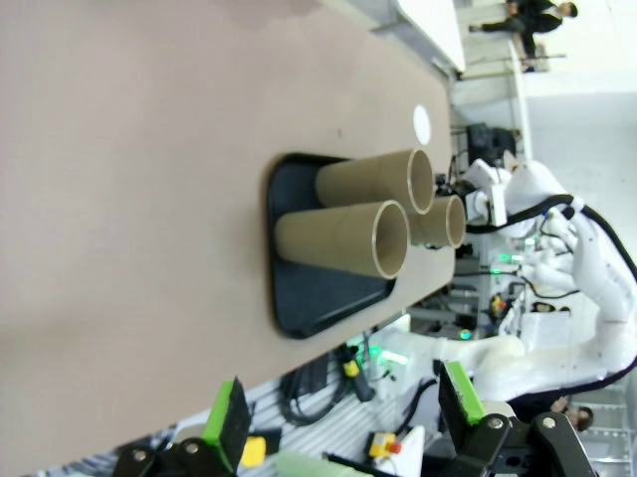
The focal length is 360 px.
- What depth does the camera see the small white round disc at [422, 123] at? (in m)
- 0.849 metres
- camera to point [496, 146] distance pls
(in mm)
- 3121 millimetres
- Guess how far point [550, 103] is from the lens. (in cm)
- 302.7 centimetres
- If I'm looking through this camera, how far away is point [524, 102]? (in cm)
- 280.2 centimetres
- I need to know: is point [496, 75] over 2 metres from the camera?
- yes
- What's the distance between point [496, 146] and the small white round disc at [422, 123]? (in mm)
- 2753 millimetres
